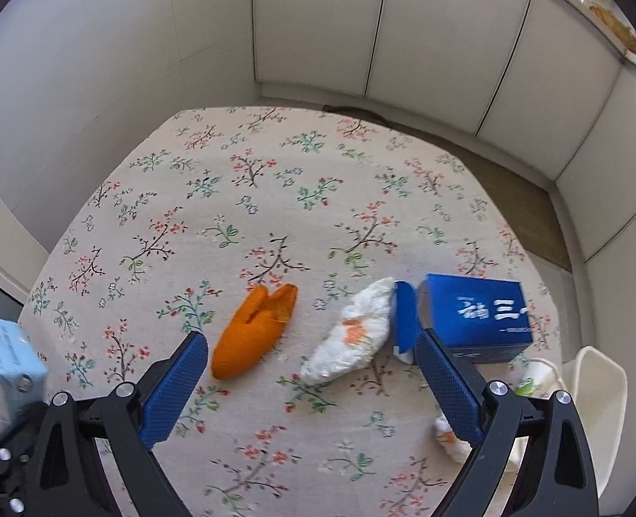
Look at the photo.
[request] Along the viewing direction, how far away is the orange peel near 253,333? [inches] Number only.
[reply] 6.6
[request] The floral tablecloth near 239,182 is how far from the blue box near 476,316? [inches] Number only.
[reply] 9.5
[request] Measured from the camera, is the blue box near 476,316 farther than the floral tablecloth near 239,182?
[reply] No.
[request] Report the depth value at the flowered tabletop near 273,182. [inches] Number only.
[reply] 10.0
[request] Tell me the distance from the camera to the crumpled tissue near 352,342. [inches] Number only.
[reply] 6.4
